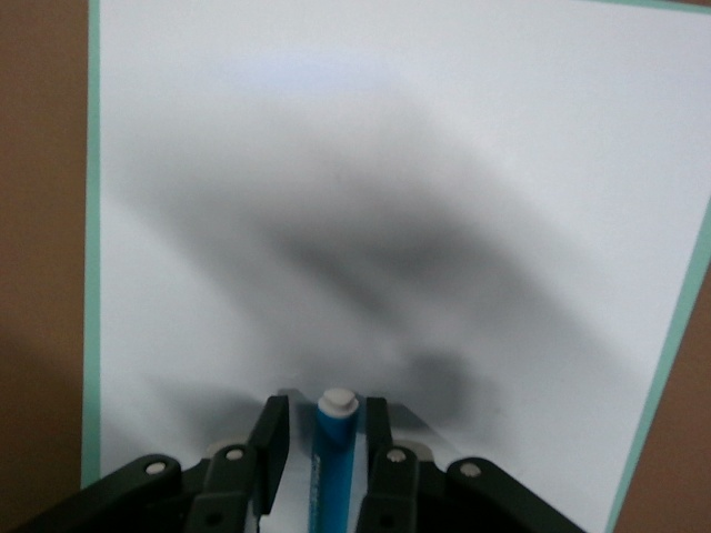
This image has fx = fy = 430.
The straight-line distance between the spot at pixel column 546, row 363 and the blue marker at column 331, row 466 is 3.4 in.
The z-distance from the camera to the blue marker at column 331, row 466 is 6.2 in.
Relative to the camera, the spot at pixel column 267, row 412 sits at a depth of 5.7 in.
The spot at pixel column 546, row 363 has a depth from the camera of 6.2 in.
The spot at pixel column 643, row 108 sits 5.4 in from the camera.
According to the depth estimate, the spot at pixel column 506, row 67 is 5.4 in from the camera.
